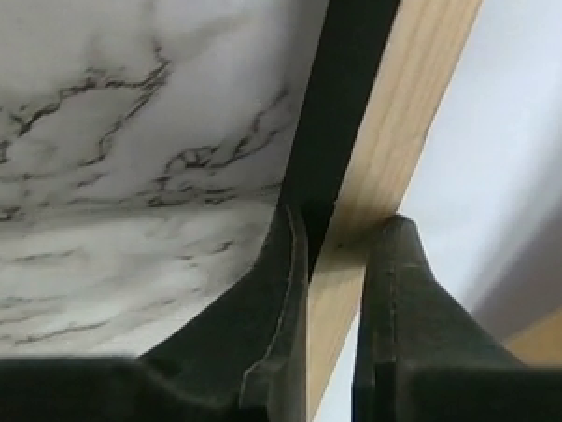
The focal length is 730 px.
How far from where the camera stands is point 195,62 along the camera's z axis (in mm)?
125

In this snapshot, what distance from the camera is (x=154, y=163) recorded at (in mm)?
140

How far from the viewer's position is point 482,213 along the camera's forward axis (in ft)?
0.63

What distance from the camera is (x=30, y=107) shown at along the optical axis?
0.12m

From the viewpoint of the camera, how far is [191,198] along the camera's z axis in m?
0.15

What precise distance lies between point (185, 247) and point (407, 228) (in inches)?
2.06

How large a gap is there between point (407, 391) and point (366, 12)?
87 millimetres

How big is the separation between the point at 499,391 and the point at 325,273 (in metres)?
0.08

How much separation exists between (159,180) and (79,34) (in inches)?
1.43

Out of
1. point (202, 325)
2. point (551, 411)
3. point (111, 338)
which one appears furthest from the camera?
point (111, 338)

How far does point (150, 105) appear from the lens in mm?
129

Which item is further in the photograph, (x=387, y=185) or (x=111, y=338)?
(x=111, y=338)

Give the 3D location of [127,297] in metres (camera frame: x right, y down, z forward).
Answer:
(-0.032, 0.018, 0.166)

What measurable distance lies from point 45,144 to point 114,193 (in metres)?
0.02

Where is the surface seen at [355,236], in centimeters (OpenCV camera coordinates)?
(1.4, 0.4, 13.3)

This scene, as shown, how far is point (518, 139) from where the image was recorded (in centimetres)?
17.2

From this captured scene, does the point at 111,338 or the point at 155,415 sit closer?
the point at 155,415

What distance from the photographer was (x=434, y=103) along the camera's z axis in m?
0.12

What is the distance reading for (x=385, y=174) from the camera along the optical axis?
0.13 m

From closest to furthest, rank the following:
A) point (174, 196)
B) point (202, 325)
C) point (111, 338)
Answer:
point (202, 325)
point (174, 196)
point (111, 338)

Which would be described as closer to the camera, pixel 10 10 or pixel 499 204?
pixel 10 10

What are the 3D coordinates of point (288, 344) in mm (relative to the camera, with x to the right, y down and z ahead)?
(1, 15, 86)
